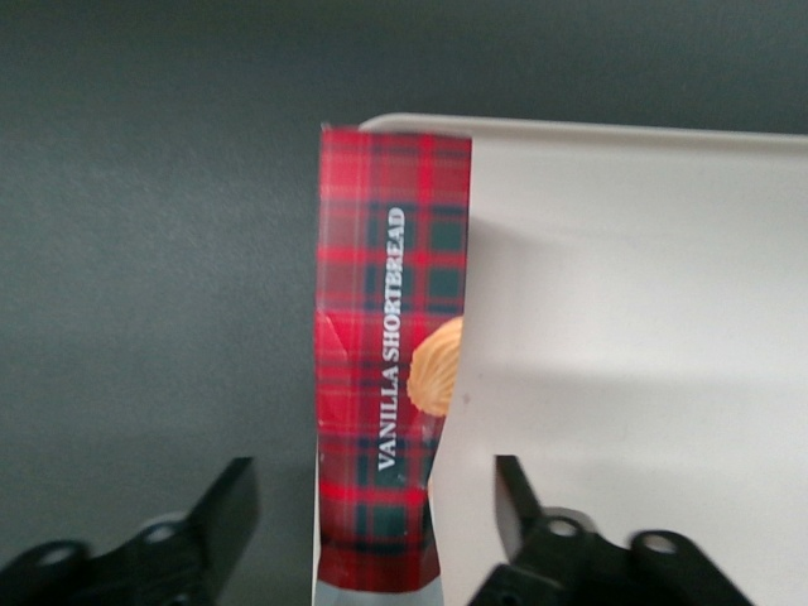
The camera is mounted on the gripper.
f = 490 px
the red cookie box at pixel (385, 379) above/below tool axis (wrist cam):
0.04 m up
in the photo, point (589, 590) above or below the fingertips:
below
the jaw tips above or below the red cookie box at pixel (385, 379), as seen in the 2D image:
below
